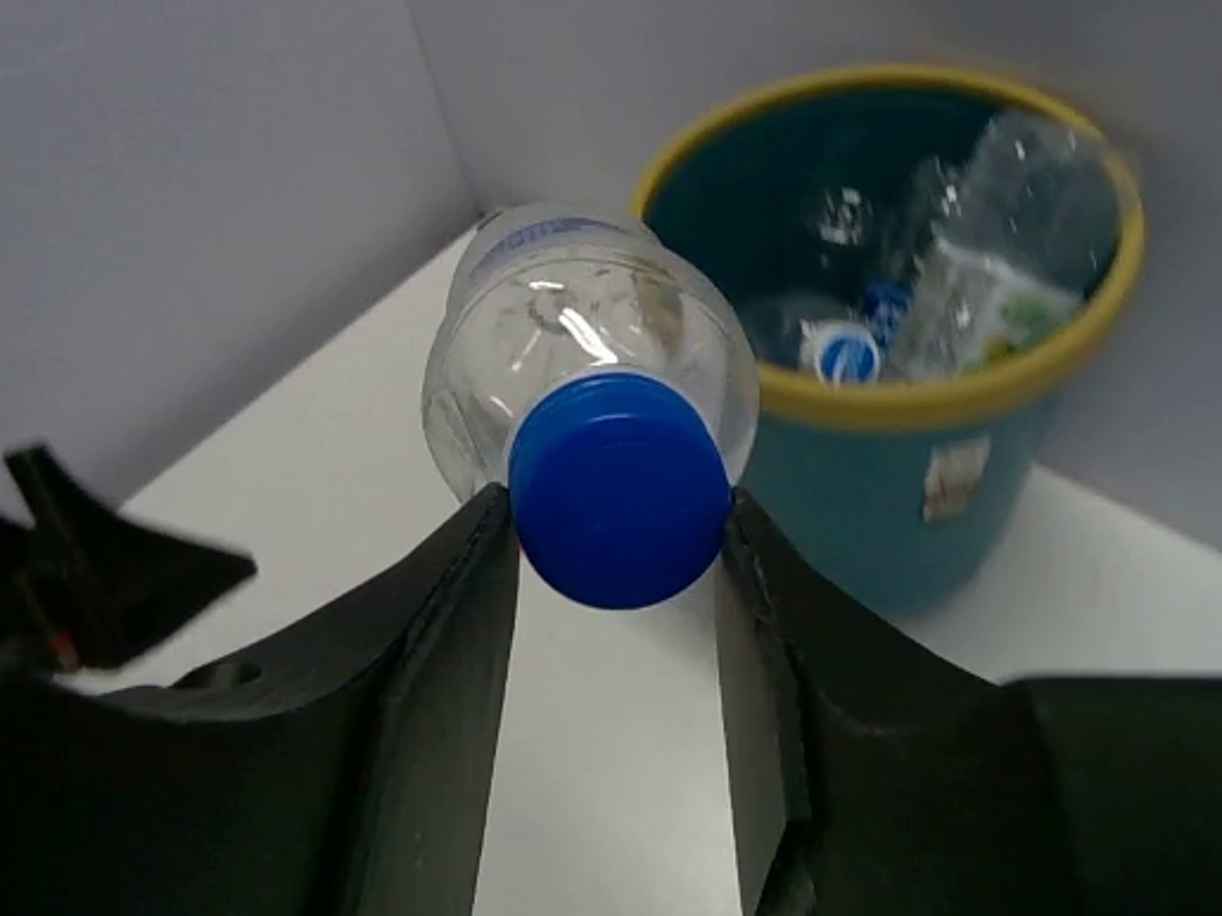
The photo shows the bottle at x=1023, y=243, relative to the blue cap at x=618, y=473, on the right.
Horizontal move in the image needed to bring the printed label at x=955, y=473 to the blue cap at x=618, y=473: left.
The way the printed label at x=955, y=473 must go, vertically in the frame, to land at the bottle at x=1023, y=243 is up.
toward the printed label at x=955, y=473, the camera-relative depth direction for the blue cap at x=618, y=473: farther
